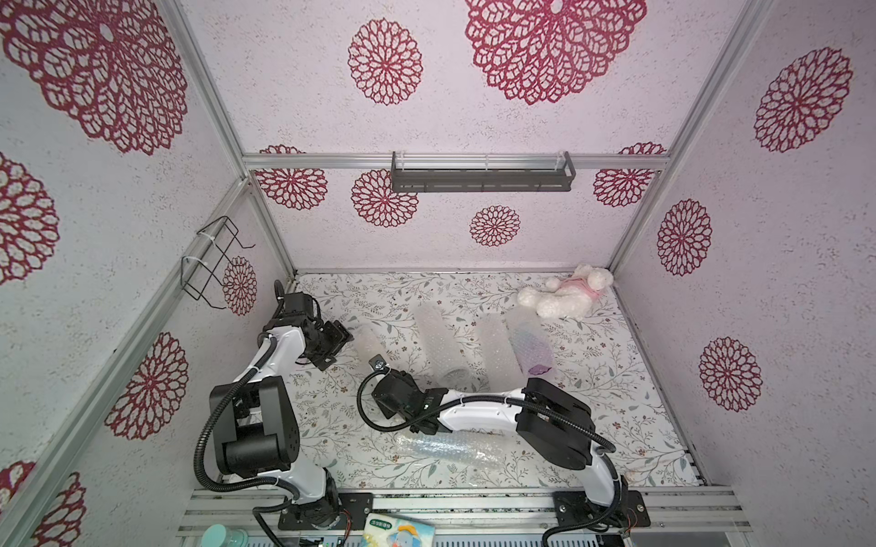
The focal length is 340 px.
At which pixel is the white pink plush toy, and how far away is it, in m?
(566, 299), 1.010 m
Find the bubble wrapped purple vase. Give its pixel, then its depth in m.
(532, 345), 0.930 m
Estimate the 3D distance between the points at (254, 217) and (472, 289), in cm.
73.4
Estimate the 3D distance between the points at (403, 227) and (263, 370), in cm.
73.9
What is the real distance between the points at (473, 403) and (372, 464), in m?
0.378
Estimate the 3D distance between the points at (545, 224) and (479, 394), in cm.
75.3
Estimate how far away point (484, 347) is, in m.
0.982
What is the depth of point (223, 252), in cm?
82.5
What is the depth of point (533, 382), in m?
0.539
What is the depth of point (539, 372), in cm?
94.3
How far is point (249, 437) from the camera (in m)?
0.467
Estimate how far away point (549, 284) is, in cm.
116.3
